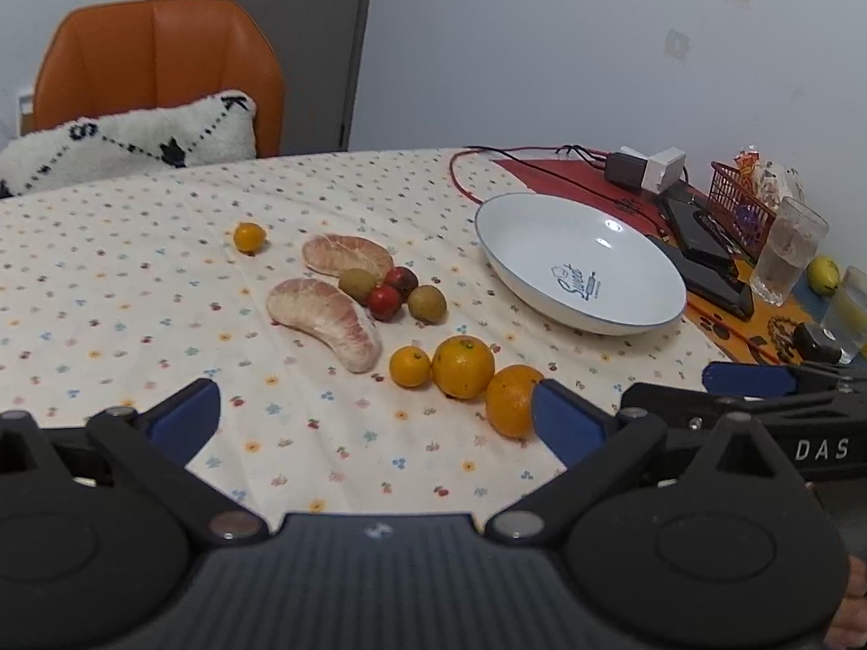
To fit around the small orange near (410, 363), the fingers should spread 2.5 cm.
From the camera's viewpoint, the farther of the white bowl near (591, 272) and the flowered cloth near (66, 305) is the white bowl.
In camera coordinates, the small orange near (410, 363) has a depth of 28.8 cm.
